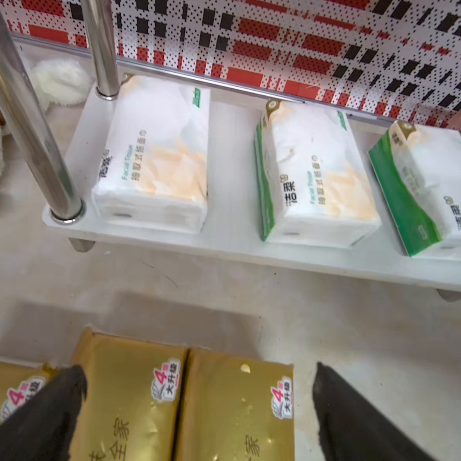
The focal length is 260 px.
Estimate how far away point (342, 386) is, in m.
0.080
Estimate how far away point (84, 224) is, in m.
0.237
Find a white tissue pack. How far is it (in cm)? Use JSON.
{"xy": [150, 188], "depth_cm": 19.8}
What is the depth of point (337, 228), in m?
0.230
